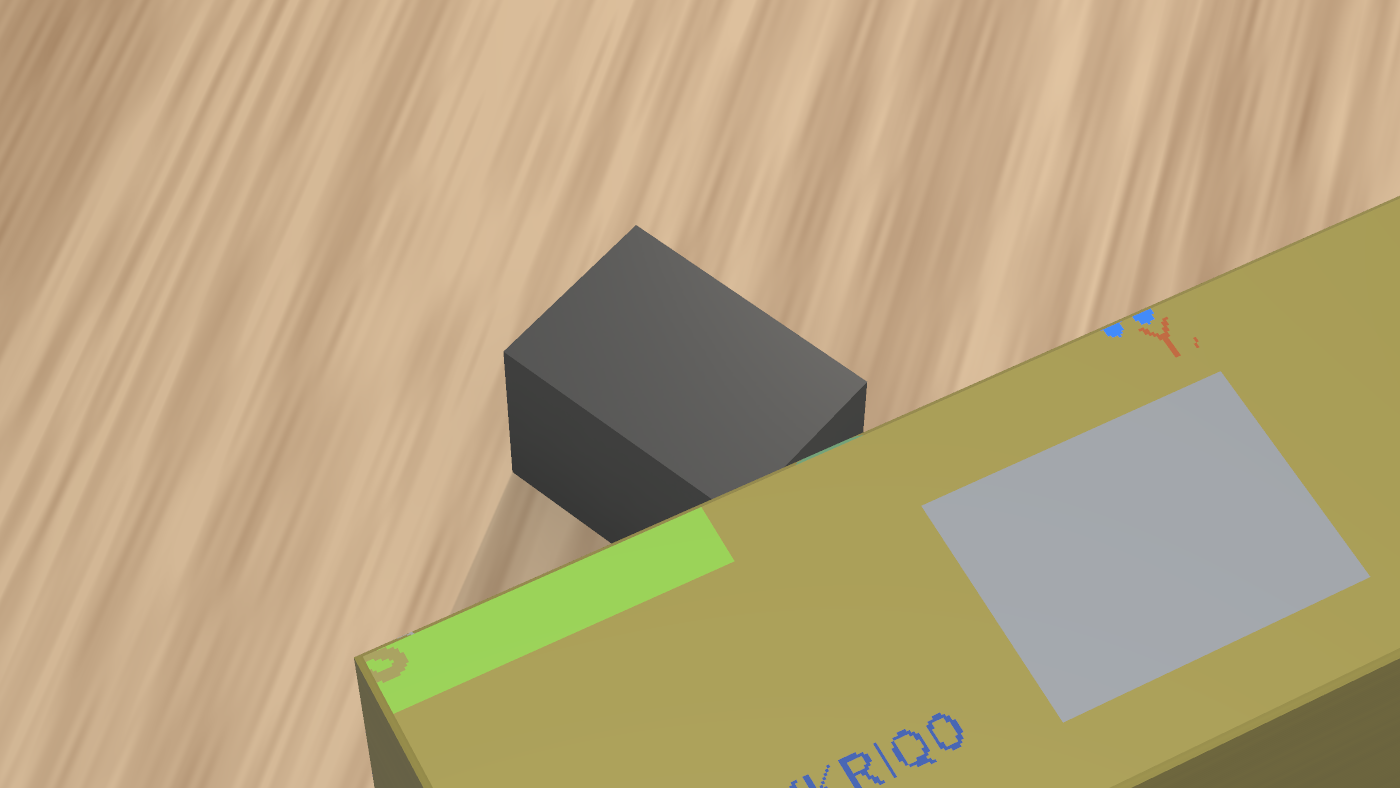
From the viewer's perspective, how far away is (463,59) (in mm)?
784

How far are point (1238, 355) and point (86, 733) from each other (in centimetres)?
33.9

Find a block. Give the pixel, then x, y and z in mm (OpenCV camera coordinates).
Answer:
(664, 392), at (-7, 0, 681)

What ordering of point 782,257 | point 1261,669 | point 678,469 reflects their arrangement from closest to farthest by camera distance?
1. point 1261,669
2. point 678,469
3. point 782,257

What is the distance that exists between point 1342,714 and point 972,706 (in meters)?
0.04

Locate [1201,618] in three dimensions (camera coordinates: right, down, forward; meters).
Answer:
(0.057, 0.025, 0.394)

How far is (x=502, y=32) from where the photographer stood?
2.586 feet

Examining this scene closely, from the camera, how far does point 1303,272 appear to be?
1.381 ft

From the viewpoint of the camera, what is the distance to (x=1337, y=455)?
1.333 ft

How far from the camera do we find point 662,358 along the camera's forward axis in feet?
2.25

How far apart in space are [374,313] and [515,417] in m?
0.06

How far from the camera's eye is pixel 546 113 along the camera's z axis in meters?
0.78

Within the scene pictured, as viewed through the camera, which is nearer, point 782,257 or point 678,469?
point 678,469

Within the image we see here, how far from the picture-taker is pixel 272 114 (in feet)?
2.54

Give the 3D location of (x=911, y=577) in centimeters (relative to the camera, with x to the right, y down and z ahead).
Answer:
(2.4, 2.1, 39.7)

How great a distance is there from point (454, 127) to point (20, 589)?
0.14 m

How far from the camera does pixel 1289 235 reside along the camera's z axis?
758 mm

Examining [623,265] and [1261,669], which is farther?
[623,265]
